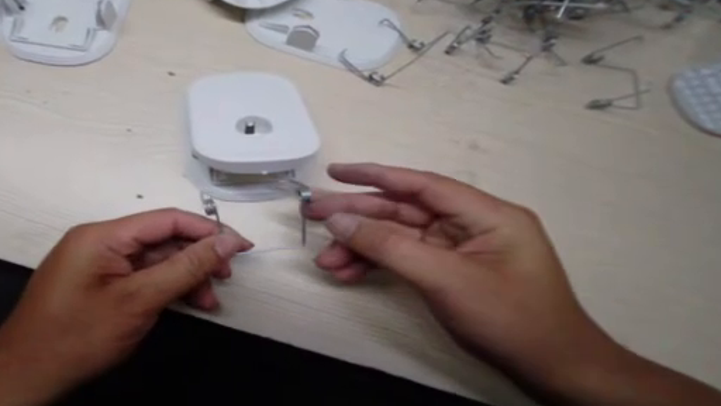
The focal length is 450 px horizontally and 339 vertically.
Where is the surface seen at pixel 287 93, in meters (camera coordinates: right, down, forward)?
(-0.048, -0.098, 0.296)

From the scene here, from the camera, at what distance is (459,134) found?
1.232 ft

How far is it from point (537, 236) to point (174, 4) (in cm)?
32.2

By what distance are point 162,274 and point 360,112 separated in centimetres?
22.4

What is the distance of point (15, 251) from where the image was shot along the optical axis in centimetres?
23.9

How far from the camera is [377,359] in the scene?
0.309 meters

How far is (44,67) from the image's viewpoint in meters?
0.267

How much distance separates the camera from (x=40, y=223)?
0.249 m

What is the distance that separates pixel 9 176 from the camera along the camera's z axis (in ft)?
0.809

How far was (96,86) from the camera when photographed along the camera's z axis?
28.0cm

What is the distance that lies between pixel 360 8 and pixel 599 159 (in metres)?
0.240

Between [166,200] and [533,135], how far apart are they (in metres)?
0.288

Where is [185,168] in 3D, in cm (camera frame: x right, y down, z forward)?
(-12.0, -3.1, 29.3)

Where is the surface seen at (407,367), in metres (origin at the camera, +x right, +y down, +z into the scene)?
(0.024, 0.134, 0.313)

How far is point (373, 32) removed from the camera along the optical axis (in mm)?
352

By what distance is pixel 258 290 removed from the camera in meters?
0.295
